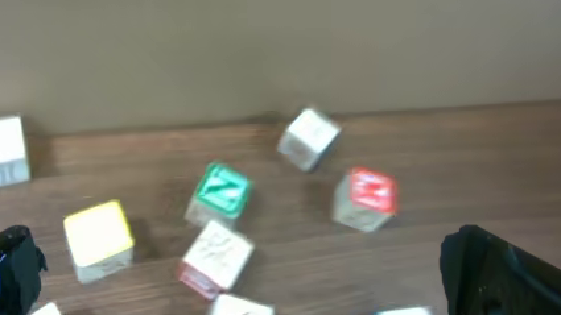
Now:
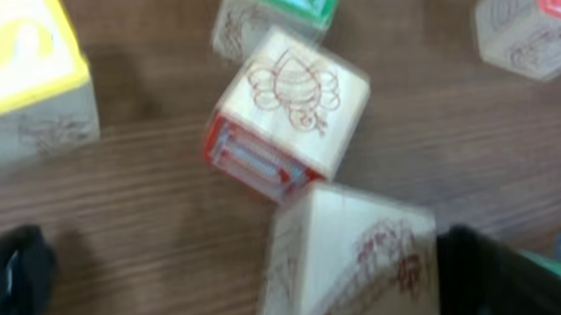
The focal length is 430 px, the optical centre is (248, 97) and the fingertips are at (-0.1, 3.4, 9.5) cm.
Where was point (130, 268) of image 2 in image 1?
out of view
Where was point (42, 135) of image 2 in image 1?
[108, 268]
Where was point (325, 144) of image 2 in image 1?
[228, 275]
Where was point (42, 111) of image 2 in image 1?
[110, 259]
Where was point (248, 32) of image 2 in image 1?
[202, 215]
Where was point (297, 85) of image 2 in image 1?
[219, 247]
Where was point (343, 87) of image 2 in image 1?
[240, 248]
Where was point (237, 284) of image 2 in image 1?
out of view
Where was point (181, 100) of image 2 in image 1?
[169, 248]
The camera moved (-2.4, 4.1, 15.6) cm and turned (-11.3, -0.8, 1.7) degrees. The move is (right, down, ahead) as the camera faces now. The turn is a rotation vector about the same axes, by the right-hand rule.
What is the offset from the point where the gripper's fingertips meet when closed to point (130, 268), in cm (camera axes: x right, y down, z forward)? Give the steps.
Same point in image 1: out of view, so can't triangulate
Estimated depth ≈ 10.7 cm
Right of the camera = (x − centre x) × depth / focal length = (130 − 248) × 10.7 / 430 = -2.9 cm
Down from the camera = (y − centre y) × depth / focal length = (268 − 97) × 10.7 / 430 = 4.3 cm
Offset = (right, down, depth) − fingertips = (-2.9, 4.3, 10.7) − (-0.1, 3.4, 9.5) = (-2.8, 0.9, 1.2) cm
Is that point where the fingertips would close? maybe
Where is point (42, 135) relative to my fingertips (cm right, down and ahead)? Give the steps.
Same point in image 1: (108, 268)
Lens distortion: small
With the camera's turn undone = (108, 268) rotated by (11.3, 0.8, -1.7) degrees = (126, 179)
Parallax in x = 126 − 42 = 84 px
Pixels from centre = 126 − 248 = -122 px
Depth = (focal length × move right − pixels from centre × move ahead) / parallax = (430 × (-2.4) − (-122) × 15.6) / 84 = (-1032 − (-1903.2)) / 84 = 871.2 / 84 = 10.4 cm
Right of the camera = (x − centre x) × depth / focal length = (42 − 248) × 10.4 / 430 = -5.0 cm
Down from the camera = (y − centre y) × depth / focal length = (135 − 97) × 10.4 / 430 = 0.9 cm
Offset = (right, down, depth) − fingertips = (-5.0, 0.9, 10.4) − (-0.1, 3.4, 9.5) = (-4.9, -2.5, 0.9) cm
Is that point where the fingertips would close? no
